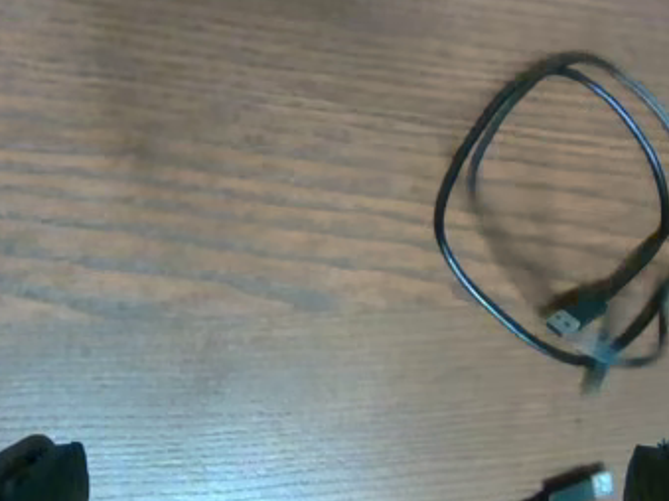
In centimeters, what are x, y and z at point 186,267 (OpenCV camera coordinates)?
(-6.5, 0.7, 28.6)

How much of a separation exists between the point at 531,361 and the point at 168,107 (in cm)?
21.9

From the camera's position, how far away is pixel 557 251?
1.105 ft

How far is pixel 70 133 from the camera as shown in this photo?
0.274m

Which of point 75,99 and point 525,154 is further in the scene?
point 525,154

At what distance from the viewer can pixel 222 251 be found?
290 mm

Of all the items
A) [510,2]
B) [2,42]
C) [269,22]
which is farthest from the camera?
[510,2]

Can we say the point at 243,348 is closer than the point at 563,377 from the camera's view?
Yes

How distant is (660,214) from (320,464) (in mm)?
233

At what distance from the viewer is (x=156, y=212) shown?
11.15 inches

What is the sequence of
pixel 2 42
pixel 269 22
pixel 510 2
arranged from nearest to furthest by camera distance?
pixel 2 42 → pixel 269 22 → pixel 510 2

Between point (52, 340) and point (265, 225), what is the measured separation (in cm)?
10.2

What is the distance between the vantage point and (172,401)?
28.4 centimetres

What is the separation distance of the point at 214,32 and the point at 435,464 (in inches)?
9.10

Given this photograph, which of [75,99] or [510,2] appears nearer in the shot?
[75,99]

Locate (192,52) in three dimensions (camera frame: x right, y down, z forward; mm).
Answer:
(-63, -88, 288)

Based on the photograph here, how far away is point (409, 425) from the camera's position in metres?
0.314

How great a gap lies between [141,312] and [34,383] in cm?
5.1

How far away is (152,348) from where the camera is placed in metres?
0.282

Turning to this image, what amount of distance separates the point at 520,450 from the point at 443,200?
0.137 metres

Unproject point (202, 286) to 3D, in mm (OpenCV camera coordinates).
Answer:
(-58, 16, 288)

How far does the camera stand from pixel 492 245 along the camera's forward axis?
0.326m

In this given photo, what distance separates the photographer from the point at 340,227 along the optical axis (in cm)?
30.5
